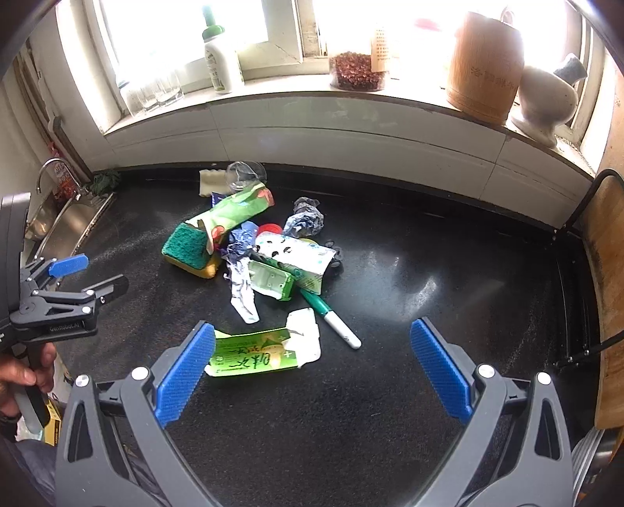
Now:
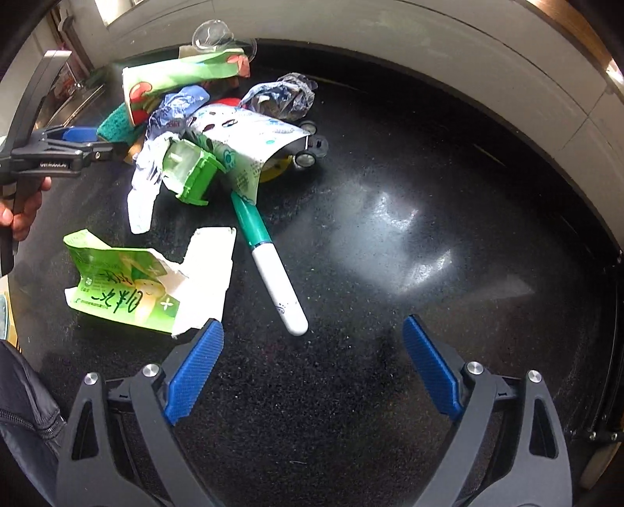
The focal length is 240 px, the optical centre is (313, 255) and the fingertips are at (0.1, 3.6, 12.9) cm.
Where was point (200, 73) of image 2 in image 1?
[248, 211]
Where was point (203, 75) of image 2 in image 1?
[250, 212]
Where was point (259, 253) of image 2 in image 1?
[328, 317]
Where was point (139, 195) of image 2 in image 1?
[242, 300]
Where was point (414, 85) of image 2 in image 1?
[377, 187]
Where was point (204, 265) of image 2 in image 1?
[302, 330]
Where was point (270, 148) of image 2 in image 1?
[322, 266]
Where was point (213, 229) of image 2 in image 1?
[299, 311]
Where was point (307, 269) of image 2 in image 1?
[350, 318]
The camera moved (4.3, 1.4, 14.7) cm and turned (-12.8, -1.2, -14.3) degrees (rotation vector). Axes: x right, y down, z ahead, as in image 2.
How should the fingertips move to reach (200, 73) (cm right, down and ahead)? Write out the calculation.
Same point in image 1: (248, 211)
Lens distortion: too large to triangulate
Depth: about 14.7 cm
Right of the camera: about -9.9 cm
Down from the camera: about -16.0 cm
Offset = (right, down, depth) - fingertips = (-9.9, -16.0, 14.7) - (0.1, 3.6, 12.9) = (-10.0, -19.6, 1.8) cm
Between the fingers? no
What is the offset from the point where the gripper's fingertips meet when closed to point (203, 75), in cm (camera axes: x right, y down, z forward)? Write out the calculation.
Same point in image 1: (250, 212)
Lens distortion: too large to triangulate
Depth: about 14.9 cm
Right of the camera: about -9.7 cm
Down from the camera: about -15.9 cm
Offset = (right, down, depth) - fingertips = (-9.7, -15.9, 14.9) - (0.1, 3.6, 12.9) = (-9.8, -19.5, 2.0) cm
Between the fingers? no
